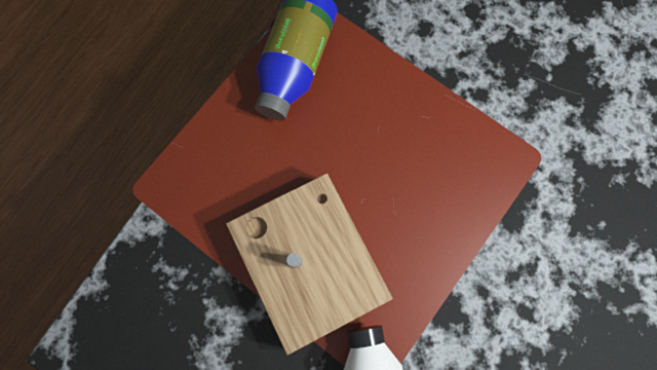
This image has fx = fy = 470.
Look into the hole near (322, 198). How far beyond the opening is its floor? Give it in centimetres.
approximately 0.9 centimeters

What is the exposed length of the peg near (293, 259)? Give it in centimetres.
approximately 3.6 centimeters

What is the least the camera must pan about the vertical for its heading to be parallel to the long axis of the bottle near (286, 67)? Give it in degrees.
approximately 20 deg

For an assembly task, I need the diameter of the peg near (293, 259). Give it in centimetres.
approximately 1.0 centimeters

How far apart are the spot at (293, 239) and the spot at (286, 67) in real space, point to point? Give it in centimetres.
approximately 15.2 centimeters

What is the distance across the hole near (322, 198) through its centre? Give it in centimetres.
approximately 0.9 centimeters

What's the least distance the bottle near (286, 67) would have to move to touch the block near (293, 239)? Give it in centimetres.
approximately 6.6 centimeters

